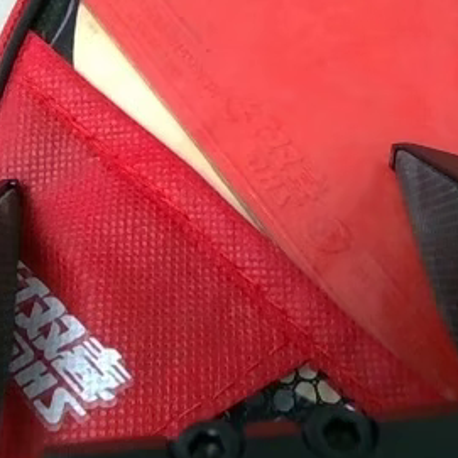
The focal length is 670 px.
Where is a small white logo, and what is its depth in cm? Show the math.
Position in the image: (61, 345)
Endpoints: (19, 388), (80, 321)
Span in the image = √((80 - 19)² + (388 - 321)²) = 91 px
Real span ≈ 1.4 cm
Distance = focal length · real span / span in the image = 670 · 1.4 / 91 = 10.3 cm
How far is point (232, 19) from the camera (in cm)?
13.1
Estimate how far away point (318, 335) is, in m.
0.109
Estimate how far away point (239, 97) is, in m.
0.126
